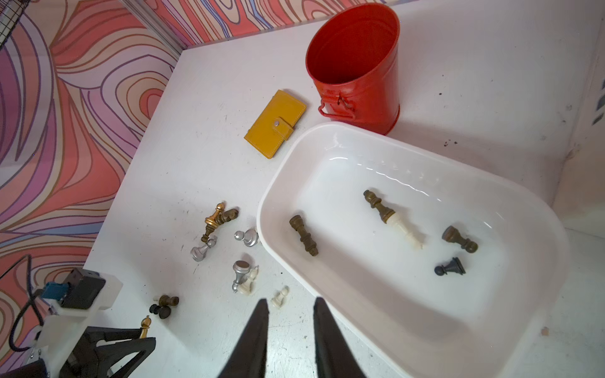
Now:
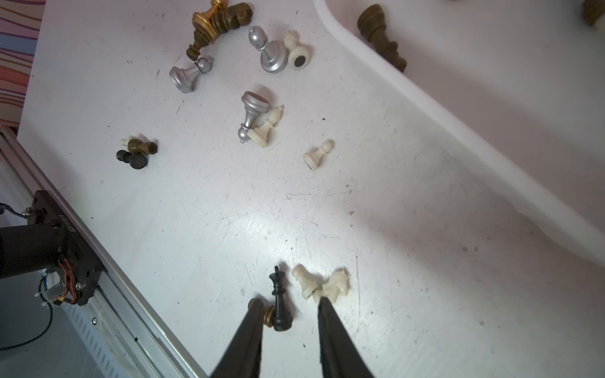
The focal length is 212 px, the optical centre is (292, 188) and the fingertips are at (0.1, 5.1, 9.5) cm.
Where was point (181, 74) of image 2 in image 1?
[197, 251]
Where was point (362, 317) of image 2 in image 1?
out of view
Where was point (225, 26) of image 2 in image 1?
[223, 221]
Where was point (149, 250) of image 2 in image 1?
out of view
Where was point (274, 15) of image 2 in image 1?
[250, 212]
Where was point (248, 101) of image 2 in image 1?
[236, 269]
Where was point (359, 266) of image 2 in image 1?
out of view
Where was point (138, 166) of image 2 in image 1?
[164, 315]
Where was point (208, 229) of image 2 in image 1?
[213, 363]
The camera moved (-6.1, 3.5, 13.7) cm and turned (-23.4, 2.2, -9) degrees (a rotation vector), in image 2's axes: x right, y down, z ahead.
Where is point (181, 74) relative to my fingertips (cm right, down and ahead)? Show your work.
Same point in image 1: (197, 251)
Lens distortion: small, but non-square pixels can throw off triangulation
Depth ≈ 21.9 cm
Right of the camera ≈ -11.5 cm
Down from the camera ≈ -11.0 cm
Offset = (right, down, depth) − fingertips = (-11.5, -11.0, 21.9) − (0.1, 5.1, 9.5) = (-11.6, -16.1, 12.4) cm
Between the fingers? no
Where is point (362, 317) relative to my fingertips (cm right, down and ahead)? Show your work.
Same point in image 1: out of view, so can't triangulate
Depth ≈ 16.7 cm
Right of the camera ≈ 5.6 cm
Down from the camera ≈ 9.6 cm
Offset = (right, down, depth) − fingertips = (5.6, 9.6, 16.7) − (0.1, 5.1, 9.5) = (5.5, 4.5, 7.2) cm
Between the fingers? no
